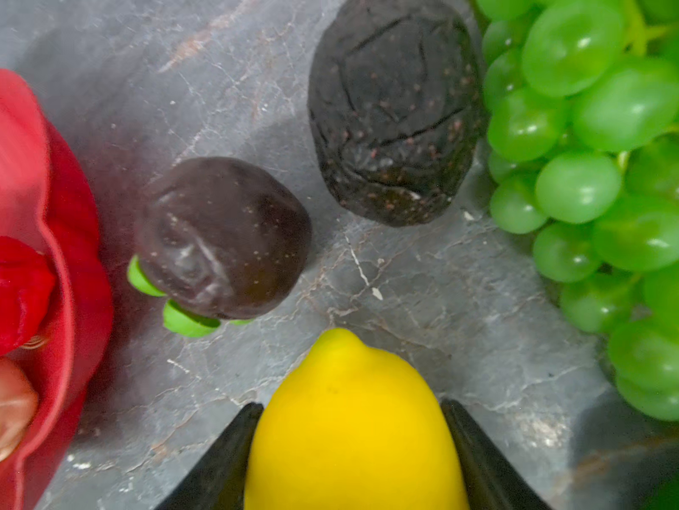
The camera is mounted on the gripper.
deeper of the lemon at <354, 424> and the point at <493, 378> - the point at <493, 378>
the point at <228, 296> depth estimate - 9.2 centimeters
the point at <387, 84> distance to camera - 7.2 centimeters
